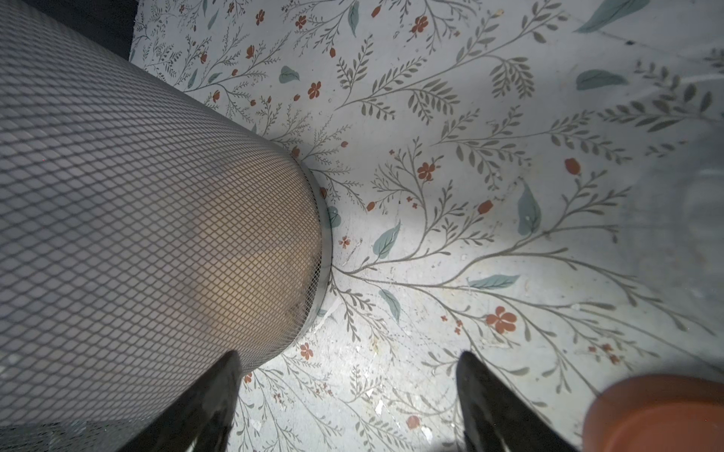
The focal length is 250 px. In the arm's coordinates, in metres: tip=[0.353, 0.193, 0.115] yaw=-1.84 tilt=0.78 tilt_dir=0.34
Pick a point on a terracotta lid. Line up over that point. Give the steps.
Terracotta lid: at (642, 426)
Spot straight below the gripper: (422, 317)
Offset right in the picture ≈ 0.102 m
Offset up in the picture ≈ -0.030 m
Picture right, in the arm's axes = (cos(yaw), sin(yaw)) = (cos(-1.84), sin(-1.84)) = (-0.266, -0.964)
Picture up, in the arm's axes = (-sin(yaw), cos(yaw)) = (0.964, -0.266)
Move = offset right × picture right + offset up × picture up = 0.102 × (-0.266, -0.964) + (-0.030) × (0.964, -0.266) = (-0.056, -0.090) m
Goal = tip + move = (0.353, 0.193) + (-0.056, -0.090) = (0.297, 0.103) m
Distance to move = √((-0.056)² + (-0.090)²) = 0.106 m
Already lined up (within 0.02 m)? 0.106 ≥ 0.02, so no
